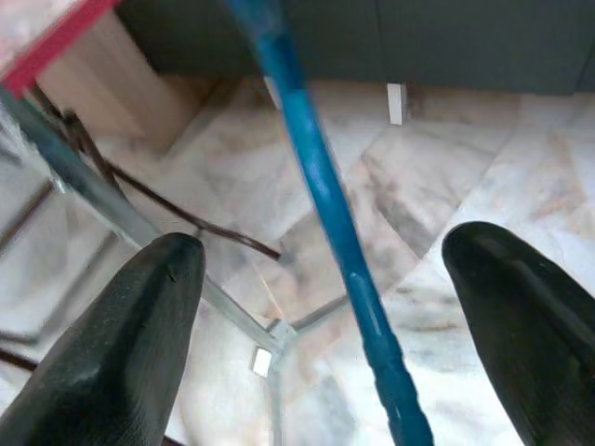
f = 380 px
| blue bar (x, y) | [344, 269] |
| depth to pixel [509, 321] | 7 centimeters. |
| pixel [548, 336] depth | 6 centimeters. |
